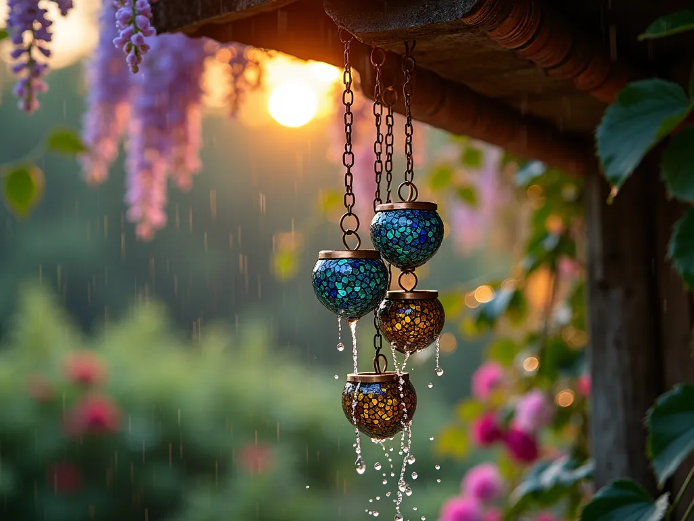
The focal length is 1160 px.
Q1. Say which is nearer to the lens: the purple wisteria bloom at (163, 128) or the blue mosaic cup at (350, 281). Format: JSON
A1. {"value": "blue mosaic cup"}

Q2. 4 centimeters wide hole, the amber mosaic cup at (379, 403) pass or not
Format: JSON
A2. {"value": false}

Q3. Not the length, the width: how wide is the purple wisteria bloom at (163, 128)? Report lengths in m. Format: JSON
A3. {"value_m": 0.115}

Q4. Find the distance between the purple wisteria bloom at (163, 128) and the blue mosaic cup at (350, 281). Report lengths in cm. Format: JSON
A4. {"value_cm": 84.0}

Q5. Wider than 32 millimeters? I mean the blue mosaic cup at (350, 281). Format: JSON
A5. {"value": true}

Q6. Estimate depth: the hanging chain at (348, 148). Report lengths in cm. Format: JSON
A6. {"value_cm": 128.5}

